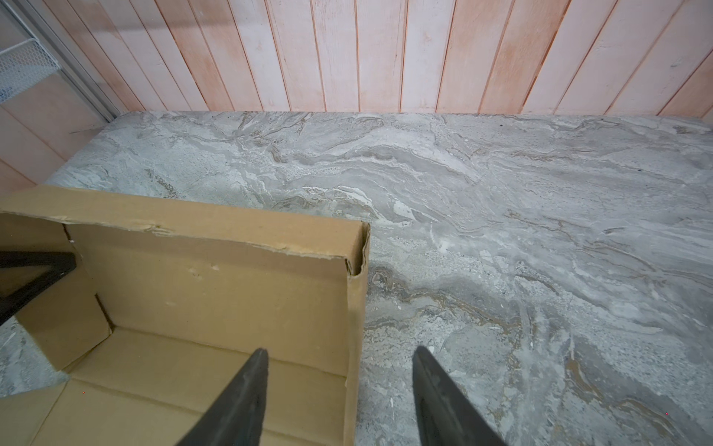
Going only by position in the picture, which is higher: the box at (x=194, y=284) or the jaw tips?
the box at (x=194, y=284)
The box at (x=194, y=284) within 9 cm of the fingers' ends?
no
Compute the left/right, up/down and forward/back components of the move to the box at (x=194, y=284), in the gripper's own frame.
12.7 cm to the left; 6.3 cm down; 11.5 cm forward
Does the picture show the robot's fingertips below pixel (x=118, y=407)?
no
